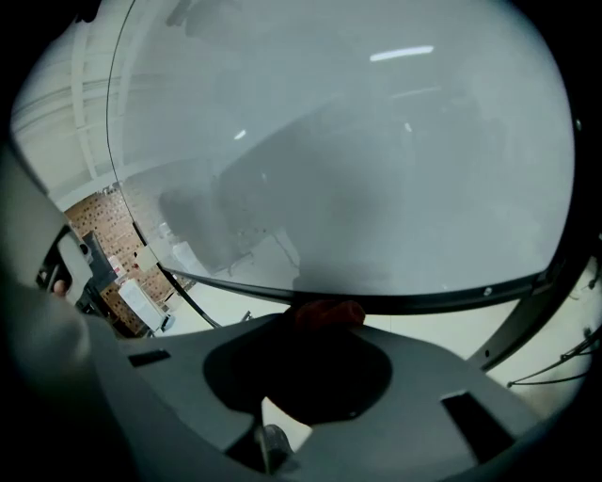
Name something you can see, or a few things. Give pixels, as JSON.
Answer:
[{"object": "reddish-brown cloth", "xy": [327, 313]}]

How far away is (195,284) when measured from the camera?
7.690ft

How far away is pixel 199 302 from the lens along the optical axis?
183.0cm

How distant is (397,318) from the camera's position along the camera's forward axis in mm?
732

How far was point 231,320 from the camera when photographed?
4.495 ft

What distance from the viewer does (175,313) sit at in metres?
1.708

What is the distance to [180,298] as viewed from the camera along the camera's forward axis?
6.347 feet
